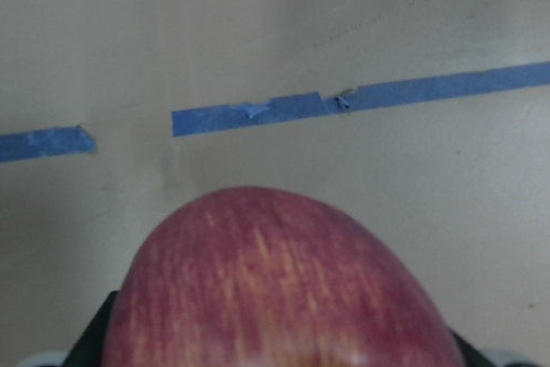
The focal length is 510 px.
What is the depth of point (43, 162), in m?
0.185
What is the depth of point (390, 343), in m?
0.106
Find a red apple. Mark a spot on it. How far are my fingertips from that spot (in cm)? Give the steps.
Where the fingertips would meet: pixel (256, 303), depth: about 16.0 cm
Red apple: pixel (259, 284), depth: about 11.5 cm
Forward = object depth - fingertip depth = 11.5 - 16.0 = -4.5 cm
Right of the fingertips: about -0.3 cm
Down from the fingertips: about -2.1 cm
Distance = sqrt(forward^2 + right^2 + down^2) = sqrt((-4.5)^2 + (-0.3)^2 + (-2.1)^2) = 5.0 cm
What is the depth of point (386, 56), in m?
0.202
